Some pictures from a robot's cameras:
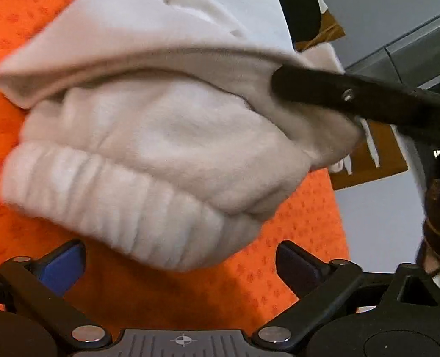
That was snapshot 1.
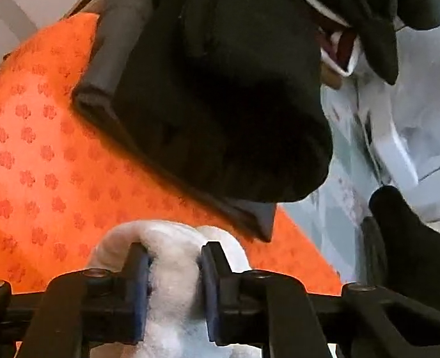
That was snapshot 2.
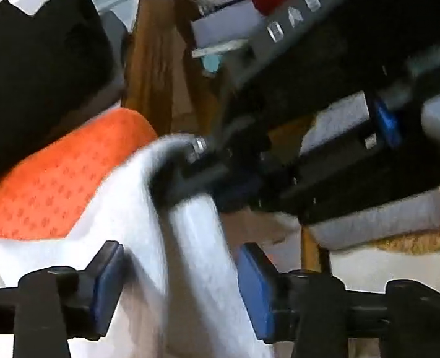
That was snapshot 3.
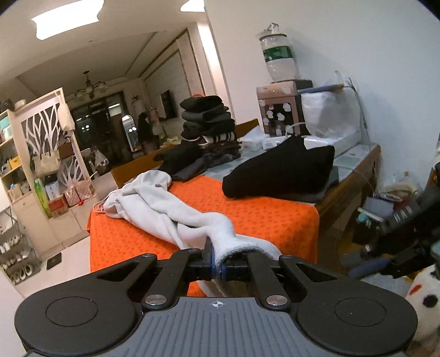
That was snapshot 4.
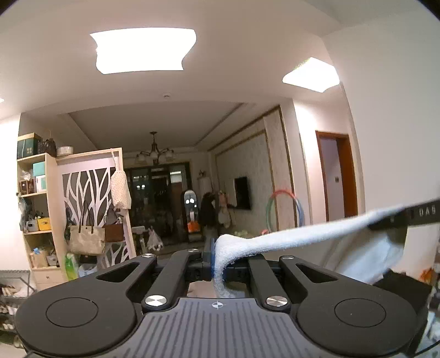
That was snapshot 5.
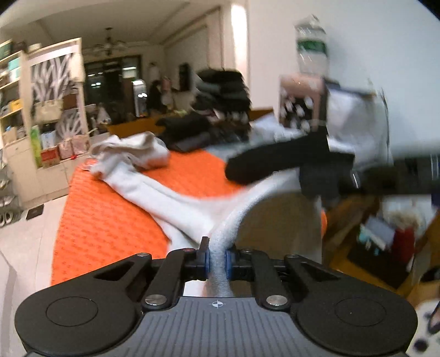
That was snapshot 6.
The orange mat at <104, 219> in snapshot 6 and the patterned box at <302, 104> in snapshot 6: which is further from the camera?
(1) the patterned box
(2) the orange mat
(1)
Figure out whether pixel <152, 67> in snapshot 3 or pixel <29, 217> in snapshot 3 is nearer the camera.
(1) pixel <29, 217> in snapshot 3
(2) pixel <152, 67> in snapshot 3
(1)
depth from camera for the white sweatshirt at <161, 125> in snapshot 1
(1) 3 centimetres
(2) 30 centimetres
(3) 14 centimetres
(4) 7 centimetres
(3)
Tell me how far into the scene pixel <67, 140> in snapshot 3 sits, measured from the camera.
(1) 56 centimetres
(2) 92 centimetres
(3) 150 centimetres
(1)
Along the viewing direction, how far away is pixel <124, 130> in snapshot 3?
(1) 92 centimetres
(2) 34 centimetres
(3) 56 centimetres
(3)
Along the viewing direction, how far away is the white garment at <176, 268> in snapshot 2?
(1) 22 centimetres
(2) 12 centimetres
(2)
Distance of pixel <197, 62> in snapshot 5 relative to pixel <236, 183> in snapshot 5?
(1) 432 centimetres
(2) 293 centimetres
(2)
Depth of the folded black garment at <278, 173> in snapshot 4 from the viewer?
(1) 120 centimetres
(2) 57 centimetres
(2)
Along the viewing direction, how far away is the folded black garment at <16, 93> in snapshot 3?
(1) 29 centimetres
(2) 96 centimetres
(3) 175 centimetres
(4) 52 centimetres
(4)
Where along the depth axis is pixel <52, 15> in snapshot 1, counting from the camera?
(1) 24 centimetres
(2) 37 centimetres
(1)
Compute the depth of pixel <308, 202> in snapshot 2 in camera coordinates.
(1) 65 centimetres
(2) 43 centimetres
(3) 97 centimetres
(1)
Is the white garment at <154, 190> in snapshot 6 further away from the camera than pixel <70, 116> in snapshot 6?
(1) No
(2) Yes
(1)
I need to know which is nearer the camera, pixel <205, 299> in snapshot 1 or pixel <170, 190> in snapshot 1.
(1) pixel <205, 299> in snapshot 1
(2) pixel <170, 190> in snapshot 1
(2)
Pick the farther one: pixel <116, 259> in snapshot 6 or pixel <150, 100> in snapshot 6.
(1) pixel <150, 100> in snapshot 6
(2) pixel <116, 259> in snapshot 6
(1)
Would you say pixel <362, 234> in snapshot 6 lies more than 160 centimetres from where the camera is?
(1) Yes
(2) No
(2)
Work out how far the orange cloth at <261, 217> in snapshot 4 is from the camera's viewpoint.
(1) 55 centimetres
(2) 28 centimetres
(1)
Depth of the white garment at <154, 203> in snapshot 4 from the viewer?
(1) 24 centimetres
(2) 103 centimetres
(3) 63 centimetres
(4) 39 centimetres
(3)
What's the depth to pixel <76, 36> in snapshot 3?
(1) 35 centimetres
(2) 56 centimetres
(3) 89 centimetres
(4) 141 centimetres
(2)
